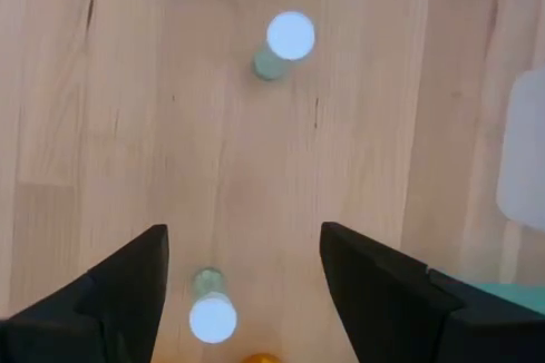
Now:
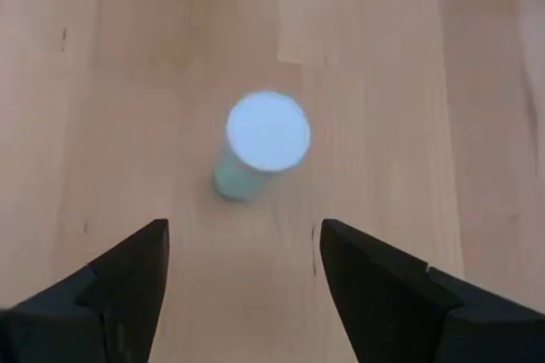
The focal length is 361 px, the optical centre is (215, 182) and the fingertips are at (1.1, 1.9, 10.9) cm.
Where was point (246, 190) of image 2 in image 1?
[275, 72]
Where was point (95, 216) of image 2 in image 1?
[178, 93]
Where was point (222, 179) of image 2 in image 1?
[259, 65]
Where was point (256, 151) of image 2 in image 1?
[281, 48]
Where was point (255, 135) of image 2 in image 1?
[282, 39]
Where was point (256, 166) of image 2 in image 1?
[281, 56]
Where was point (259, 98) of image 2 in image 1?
[284, 17]
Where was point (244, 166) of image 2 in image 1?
[274, 56]
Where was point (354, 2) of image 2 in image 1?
out of view
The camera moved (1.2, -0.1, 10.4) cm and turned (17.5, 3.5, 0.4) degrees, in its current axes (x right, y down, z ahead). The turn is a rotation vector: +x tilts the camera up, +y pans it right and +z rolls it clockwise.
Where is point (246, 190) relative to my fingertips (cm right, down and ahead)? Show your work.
Match in image 1: (275, 72)
Lens distortion: small
Corrected for the turn = (275, 72) rotated by (-17.5, -3.5, -0.4) degrees = (250, 186)
Disparity in x = 250 − 246 = 4 px, too small to triangulate
Estimated depth ≈ 14.9 cm
Right of the camera = (x − centre x) × depth ÷ focal length = (246 − 215) × 14.9 ÷ 361 = 1.3 cm
Down from the camera = (y − centre y) × depth ÷ focal length = (190 − 182) × 14.9 ÷ 361 = 0.3 cm
Offset = (right, down, depth) − fingertips = (1.3, 0.3, 14.9) − (1.1, 1.9, 10.9) = (0.2, -1.6, 4.0) cm
If I closed now, would that point be between the fingertips? no
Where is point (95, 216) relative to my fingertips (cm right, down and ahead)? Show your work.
Match in image 1: (178, 93)
Lens distortion: small
Corrected for the turn = (178, 93) rotated by (-17.5, -3.5, -0.4) degrees = (156, 205)
Disparity in x = 156 − 95 = 61 px
Pixels from centre = 156 − 215 = -59 px
Depth = (focal length × move right − pixels from centre × move ahead) ÷ disparity = (361 × 1.2 − (-59) × 10.4) ÷ 61 = (433.2 − (-613.6)) ÷ 61 = 1046.8 ÷ 61 = 17.2 cm
Right of the camera = (x − centre x) × depth ÷ focal length = (95 − 215) × 17.2 ÷ 361 = -5.7 cm
Down from the camera = (y − centre y) × depth ÷ focal length = (216 − 182) × 17.2 ÷ 361 = 1.6 cm
Offset = (right, down, depth) − fingertips = (-5.7, 1.6, 17.2) − (1.1, 1.9, 10.9) = (-6.8, -0.3, 6.3) cm
If I closed now, would that point be between the fingertips? no
